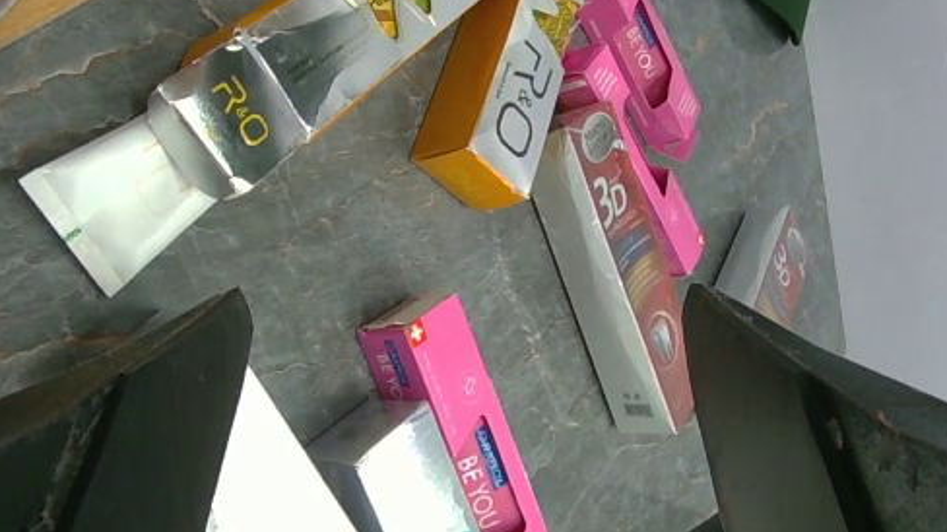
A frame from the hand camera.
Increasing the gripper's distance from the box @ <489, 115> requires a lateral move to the left.
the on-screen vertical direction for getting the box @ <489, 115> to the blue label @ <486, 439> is down
